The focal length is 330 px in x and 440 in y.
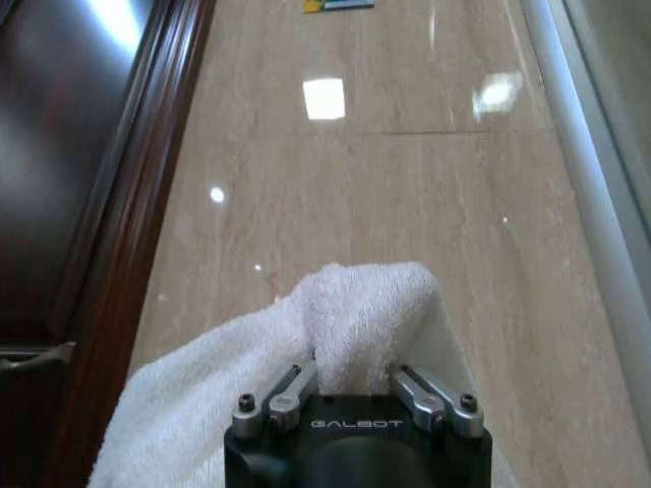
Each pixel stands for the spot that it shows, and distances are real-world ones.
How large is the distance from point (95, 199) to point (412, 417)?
52.7cm

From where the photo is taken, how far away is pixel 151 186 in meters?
0.41

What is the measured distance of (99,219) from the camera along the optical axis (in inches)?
18.45

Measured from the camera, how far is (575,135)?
402 mm

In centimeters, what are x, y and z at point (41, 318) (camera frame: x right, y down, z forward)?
(-38.8, 7.2, 43.7)

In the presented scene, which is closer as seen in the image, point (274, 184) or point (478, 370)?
point (478, 370)

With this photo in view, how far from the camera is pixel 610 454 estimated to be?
0.974ft

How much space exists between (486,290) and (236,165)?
33.4cm

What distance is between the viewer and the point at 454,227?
39.0cm

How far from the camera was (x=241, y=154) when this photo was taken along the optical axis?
1.485ft

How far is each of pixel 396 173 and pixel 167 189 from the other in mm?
300

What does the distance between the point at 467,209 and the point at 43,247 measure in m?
0.58

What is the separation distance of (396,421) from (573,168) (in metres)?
0.40

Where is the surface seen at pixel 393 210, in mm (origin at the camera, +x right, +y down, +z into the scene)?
(78, -34, 403)

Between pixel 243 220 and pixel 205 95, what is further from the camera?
pixel 205 95

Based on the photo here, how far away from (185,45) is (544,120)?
1.714ft

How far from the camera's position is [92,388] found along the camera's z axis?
1.067ft

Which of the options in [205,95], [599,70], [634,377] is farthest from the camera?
[205,95]

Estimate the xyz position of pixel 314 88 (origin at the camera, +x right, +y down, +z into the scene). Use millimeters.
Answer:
(-22, -178, 489)

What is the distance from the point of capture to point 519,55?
48.2 centimetres

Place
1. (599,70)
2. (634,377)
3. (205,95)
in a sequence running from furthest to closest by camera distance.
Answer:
(205,95) > (599,70) > (634,377)

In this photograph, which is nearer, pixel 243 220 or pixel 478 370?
pixel 478 370

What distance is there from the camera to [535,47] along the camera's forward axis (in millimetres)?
483
